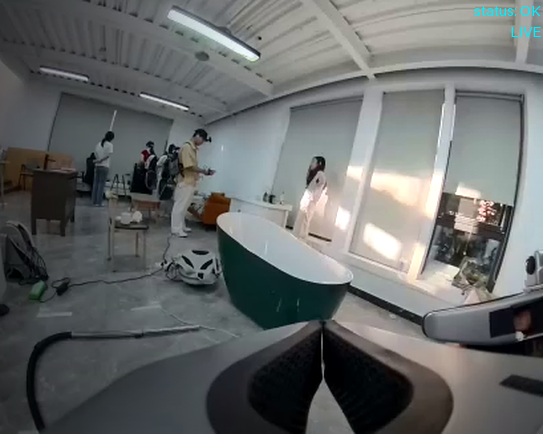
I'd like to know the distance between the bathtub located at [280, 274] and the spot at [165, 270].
4.0 feet
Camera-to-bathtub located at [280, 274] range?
3.8 feet
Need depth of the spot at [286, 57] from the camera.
8.4 feet
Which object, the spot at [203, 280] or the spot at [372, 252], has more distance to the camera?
The spot at [372, 252]
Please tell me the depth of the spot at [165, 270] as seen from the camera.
5.9 feet
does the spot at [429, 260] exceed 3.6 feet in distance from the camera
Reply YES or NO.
YES
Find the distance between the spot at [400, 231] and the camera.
6.1 feet
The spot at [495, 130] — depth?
3.7 feet
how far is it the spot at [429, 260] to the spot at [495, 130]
5.2 feet
